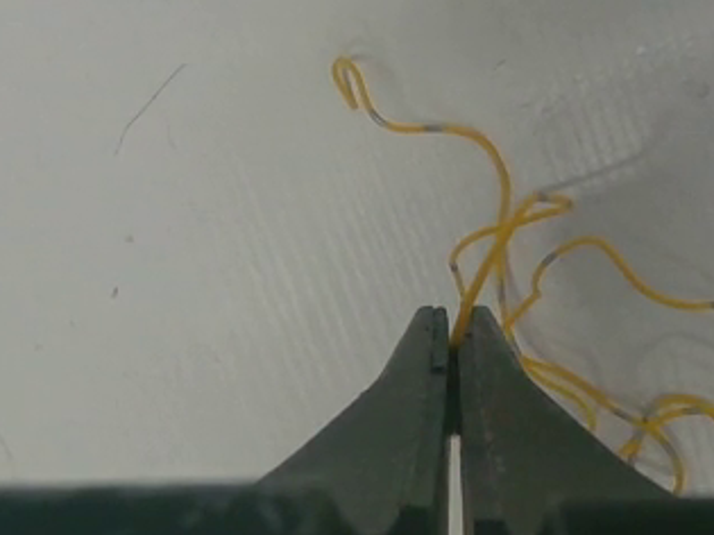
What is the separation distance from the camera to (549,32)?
186 millimetres

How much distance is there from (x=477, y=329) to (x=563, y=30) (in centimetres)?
8.4

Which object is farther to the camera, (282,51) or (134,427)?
(134,427)

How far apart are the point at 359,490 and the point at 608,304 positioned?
0.416ft

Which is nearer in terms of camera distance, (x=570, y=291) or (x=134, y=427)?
(x=570, y=291)

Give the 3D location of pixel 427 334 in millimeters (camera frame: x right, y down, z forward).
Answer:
(11, 10, 130)

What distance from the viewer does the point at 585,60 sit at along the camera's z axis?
7.22 inches

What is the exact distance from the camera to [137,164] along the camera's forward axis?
0.794 feet

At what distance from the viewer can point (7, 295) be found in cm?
27.3

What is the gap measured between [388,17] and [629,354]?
0.094 m

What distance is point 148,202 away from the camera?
24.3cm

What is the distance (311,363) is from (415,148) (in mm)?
63

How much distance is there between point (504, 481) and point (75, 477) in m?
0.224

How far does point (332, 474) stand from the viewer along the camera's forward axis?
0.272 feet

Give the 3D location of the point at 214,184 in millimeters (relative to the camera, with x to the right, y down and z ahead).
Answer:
(-36, -22, 232)

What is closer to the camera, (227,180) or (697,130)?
(697,130)

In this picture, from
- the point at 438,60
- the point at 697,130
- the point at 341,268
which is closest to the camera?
the point at 697,130

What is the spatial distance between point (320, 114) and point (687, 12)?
88 millimetres

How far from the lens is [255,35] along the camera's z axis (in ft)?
0.716

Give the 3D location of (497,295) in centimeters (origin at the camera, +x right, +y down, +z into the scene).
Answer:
(3.3, 0.6, 20.3)

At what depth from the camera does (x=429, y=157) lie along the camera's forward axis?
0.669 feet

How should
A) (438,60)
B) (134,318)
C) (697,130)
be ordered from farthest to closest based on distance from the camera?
(134,318) → (438,60) → (697,130)

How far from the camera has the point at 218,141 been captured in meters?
0.229
